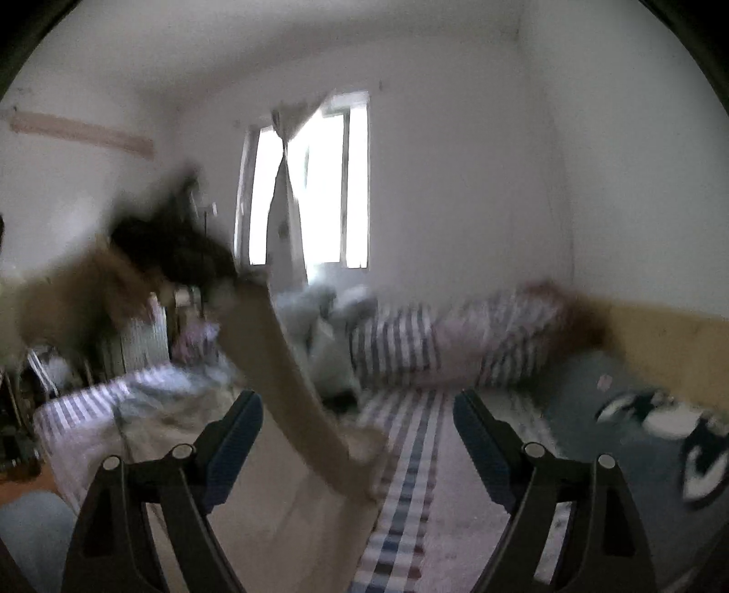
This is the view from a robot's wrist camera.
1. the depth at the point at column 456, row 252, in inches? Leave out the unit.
55.3
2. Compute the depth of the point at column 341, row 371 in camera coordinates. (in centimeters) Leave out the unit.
86.1
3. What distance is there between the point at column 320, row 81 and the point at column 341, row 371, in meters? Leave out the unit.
2.003
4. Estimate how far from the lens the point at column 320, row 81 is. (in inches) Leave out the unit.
59.2
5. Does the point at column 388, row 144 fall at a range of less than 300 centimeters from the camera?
Yes.
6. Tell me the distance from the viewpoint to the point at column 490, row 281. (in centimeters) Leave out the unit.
136.4
